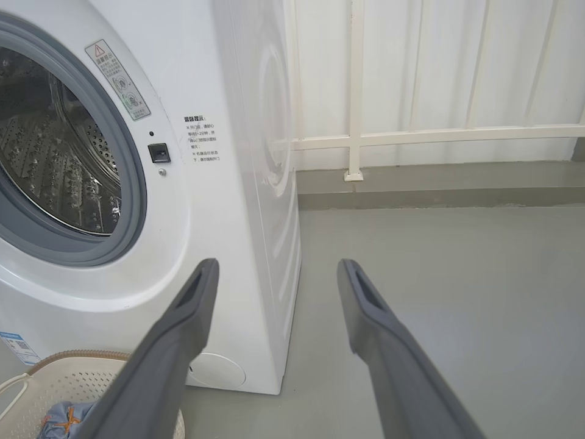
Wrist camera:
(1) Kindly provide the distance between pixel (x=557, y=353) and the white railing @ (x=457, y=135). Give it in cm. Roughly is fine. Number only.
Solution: 73
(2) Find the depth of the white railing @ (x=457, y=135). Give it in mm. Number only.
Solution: 1058
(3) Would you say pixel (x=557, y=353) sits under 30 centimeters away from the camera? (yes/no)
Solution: no
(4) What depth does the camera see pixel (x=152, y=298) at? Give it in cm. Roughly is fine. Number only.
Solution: 42
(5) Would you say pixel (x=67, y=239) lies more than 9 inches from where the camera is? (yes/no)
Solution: yes
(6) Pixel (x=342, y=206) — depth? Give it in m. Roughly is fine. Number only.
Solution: 1.12
